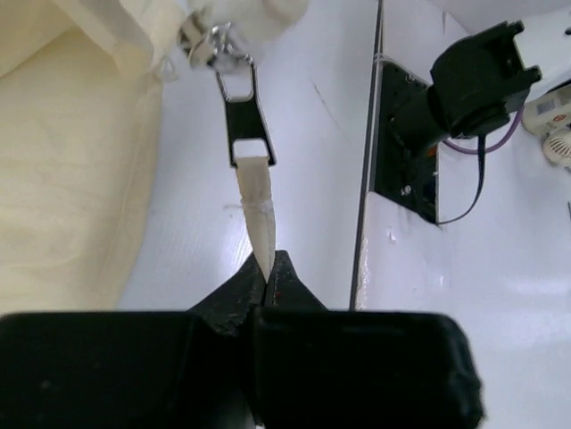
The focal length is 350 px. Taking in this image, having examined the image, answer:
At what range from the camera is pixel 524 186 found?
598 millimetres

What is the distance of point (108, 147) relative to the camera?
0.836 ft

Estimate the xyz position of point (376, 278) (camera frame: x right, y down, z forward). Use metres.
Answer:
(0.093, 0.061, 0.356)

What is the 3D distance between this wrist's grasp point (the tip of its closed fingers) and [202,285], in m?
0.14

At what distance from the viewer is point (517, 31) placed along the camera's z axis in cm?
30.9

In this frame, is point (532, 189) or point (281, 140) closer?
point (281, 140)

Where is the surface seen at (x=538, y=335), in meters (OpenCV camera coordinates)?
(0.362, 0.168, 0.496)

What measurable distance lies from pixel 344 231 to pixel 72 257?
0.24 metres

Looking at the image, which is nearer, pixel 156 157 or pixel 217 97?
pixel 156 157

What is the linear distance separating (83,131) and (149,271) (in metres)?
0.11

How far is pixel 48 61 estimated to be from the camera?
0.25 metres

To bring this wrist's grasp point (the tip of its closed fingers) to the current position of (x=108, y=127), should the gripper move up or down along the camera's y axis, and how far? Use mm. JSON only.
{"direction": "up", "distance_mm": 84}

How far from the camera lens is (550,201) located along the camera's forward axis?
0.64 meters

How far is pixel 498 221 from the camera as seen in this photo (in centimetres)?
52.2

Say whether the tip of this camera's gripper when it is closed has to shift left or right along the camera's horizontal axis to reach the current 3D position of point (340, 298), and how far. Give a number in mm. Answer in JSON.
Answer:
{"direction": "right", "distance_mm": 58}

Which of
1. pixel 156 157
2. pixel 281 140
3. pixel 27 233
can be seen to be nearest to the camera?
pixel 27 233

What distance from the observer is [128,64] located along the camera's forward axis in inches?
10.54

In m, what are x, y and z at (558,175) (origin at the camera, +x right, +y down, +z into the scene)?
(0.544, -0.084, 0.689)

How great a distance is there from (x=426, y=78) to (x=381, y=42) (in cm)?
8.7

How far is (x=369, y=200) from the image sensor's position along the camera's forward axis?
381 mm

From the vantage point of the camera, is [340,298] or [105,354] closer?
[105,354]

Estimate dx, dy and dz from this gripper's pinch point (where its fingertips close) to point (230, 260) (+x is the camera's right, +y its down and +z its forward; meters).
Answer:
(-0.038, 0.018, 0.136)

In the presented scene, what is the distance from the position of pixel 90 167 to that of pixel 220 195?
0.10 meters

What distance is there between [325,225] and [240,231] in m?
0.09

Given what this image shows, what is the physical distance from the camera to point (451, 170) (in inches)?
19.44

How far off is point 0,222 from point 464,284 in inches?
18.32

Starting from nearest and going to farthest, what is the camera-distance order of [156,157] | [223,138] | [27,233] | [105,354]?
1. [105,354]
2. [27,233]
3. [156,157]
4. [223,138]
